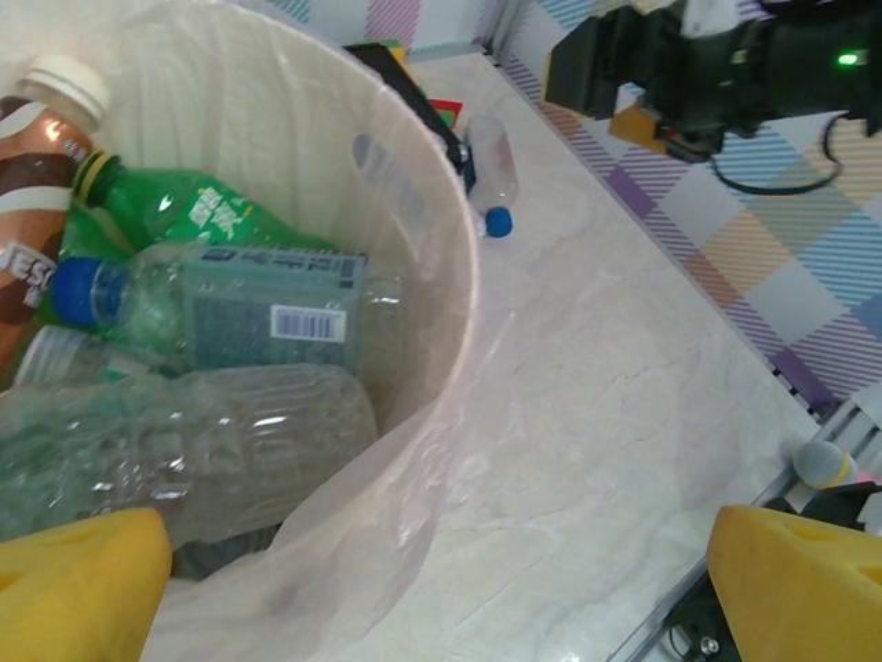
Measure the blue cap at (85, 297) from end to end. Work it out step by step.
True span ≈ 3.2 cm
Endpoints: (81, 326), (91, 258)
Apparent span = √((91 − 81)² + (326 − 258)²) = 69 px
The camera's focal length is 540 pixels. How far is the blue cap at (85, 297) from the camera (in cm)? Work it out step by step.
Distance = focal length × true span ÷ apparent span = 540 × 3.2 ÷ 69 = 25.0 cm
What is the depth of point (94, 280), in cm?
24.7
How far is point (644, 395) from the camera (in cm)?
59.0
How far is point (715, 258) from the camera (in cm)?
75.2
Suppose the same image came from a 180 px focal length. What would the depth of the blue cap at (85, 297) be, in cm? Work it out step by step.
Distance = focal length × true span ÷ apparent span = 180 × 3.2 ÷ 69 = 8.3 cm
